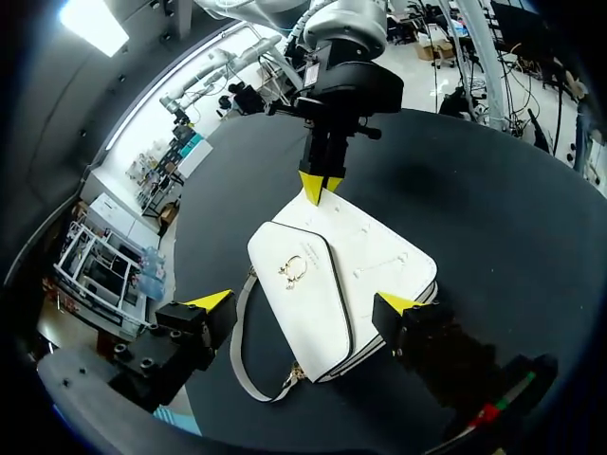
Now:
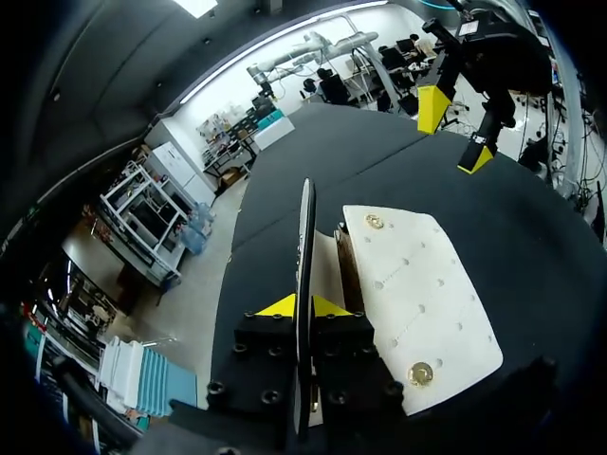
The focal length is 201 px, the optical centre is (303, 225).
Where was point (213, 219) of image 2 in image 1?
[164, 260]
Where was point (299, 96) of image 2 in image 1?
[216, 115]
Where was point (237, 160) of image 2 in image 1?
[171, 195]
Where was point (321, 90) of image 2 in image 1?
[236, 104]
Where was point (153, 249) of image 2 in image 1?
[117, 307]
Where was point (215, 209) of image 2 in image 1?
[163, 249]
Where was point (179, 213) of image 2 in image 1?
[131, 264]
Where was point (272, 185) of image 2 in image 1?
[198, 208]
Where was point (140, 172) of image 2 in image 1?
[84, 231]
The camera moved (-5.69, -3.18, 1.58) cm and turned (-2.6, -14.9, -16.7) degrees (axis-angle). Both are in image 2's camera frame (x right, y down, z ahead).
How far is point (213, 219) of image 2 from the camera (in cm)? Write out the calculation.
Same point in image 1: (164, 260)
Lens distortion: too large to triangulate
Depth by eye ≈ 366.6 cm
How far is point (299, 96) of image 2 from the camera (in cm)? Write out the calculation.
Same point in image 1: (216, 115)
Lens distortion: too large to triangulate
Depth by eye ≈ 432.5 cm
